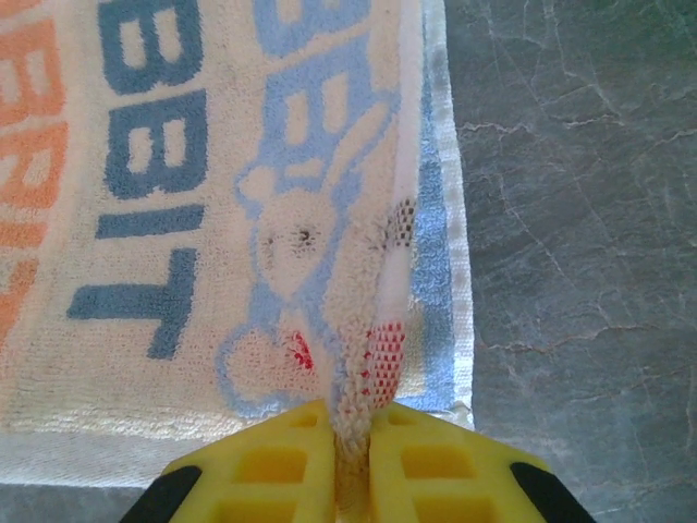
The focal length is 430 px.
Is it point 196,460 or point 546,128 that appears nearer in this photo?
point 196,460

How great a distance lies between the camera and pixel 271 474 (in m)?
0.072

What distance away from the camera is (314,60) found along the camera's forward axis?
0.125 meters

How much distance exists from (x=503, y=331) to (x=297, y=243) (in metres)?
0.072

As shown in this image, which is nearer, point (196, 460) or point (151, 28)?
point (196, 460)

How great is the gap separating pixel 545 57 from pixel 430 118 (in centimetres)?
3.6

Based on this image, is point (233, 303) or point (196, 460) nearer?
point (196, 460)

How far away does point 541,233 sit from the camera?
0.130m

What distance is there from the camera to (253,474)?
0.071 m

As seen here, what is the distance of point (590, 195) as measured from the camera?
0.410 feet

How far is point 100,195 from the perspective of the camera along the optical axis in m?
0.149

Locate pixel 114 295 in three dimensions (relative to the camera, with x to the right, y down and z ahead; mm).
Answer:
(-77, 12, 137)

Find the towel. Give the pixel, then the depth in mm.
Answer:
[217,196], 135 mm

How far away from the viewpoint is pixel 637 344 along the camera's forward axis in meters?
0.127

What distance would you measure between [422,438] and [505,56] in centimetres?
11.1

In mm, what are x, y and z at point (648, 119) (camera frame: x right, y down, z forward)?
(83, -39, 119)

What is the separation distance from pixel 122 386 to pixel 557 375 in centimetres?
13.7

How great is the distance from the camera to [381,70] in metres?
0.113
